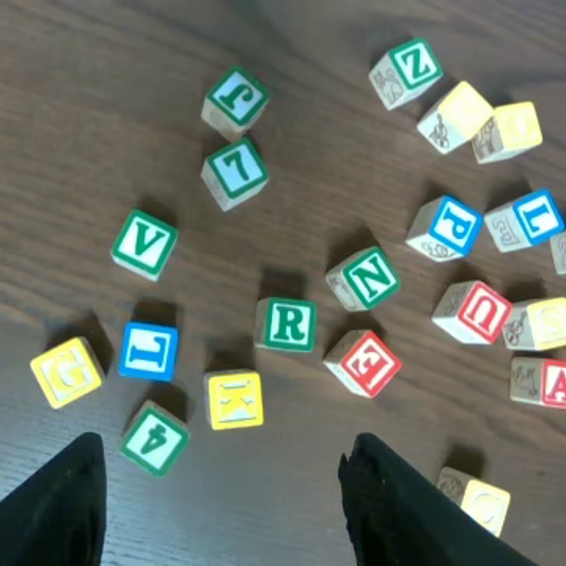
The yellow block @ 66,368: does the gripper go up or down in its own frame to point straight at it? You'd move down.
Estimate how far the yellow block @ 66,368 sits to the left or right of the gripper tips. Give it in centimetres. Just about 8.5 centimetres to the left.
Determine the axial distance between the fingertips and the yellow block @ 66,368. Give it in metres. Close to 0.161 metres.
